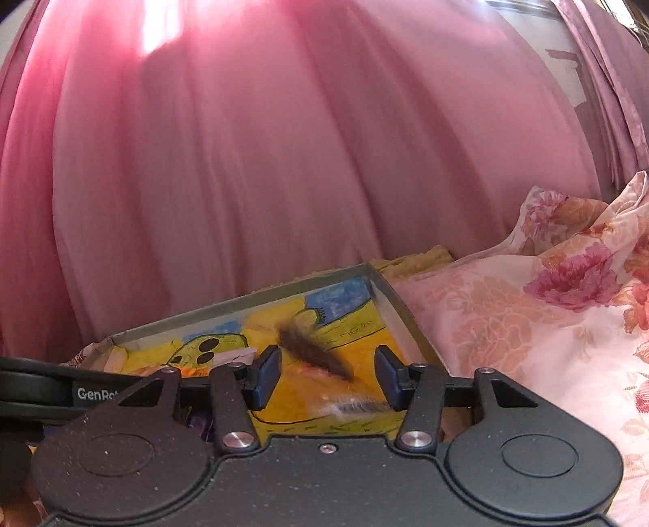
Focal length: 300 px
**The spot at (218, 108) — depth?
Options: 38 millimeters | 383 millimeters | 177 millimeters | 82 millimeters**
383 millimeters

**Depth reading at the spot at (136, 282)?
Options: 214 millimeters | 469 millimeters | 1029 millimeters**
469 millimeters

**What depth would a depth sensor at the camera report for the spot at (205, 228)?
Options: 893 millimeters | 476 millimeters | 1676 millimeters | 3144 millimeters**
476 millimeters

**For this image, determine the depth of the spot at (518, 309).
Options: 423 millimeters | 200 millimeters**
200 millimeters

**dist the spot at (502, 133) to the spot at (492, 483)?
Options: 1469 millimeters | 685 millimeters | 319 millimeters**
319 millimeters

